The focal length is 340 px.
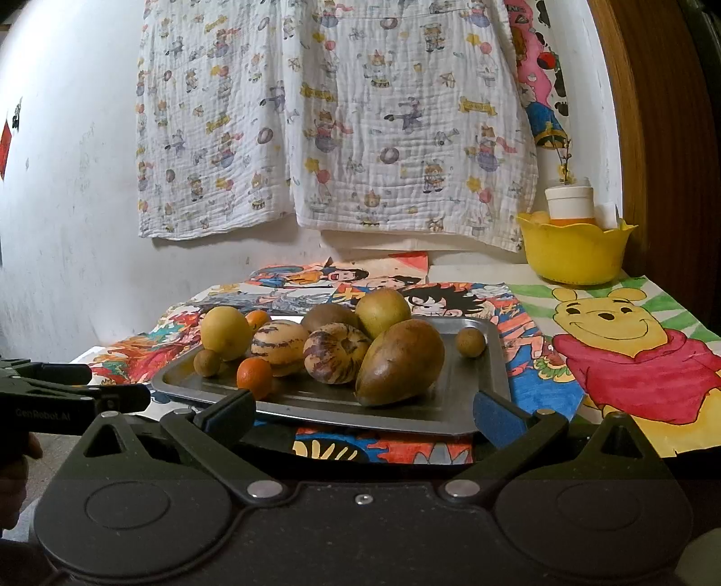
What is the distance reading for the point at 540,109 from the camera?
49.2 cm

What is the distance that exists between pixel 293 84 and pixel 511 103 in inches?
16.20

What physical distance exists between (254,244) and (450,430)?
67.0cm

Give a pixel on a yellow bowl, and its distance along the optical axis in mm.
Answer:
(574, 248), 406 mm

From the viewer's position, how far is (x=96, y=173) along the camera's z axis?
2.583 feet

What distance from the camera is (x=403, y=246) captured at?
2.117 ft

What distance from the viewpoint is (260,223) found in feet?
2.21

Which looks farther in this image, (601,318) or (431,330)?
(601,318)

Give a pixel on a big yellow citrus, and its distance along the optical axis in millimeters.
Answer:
[225,332], 307 millimeters

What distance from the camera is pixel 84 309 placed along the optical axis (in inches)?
40.34

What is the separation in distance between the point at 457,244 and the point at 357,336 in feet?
1.40

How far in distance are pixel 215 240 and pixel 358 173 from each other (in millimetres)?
400

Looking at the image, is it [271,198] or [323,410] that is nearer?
[323,410]

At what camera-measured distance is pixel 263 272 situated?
68.9 cm

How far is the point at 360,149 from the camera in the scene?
58.9cm

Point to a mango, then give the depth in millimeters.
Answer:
(398, 363), 220 millimeters

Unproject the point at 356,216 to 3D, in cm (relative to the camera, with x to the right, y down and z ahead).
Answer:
(-1.7, -17.8, 62.4)

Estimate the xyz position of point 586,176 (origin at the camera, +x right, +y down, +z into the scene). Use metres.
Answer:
(0.432, -0.262, 0.518)

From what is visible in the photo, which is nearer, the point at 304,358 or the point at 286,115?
the point at 304,358

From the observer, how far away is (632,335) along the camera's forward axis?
0.937 feet

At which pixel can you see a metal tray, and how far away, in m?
(450, 415), 0.213 m
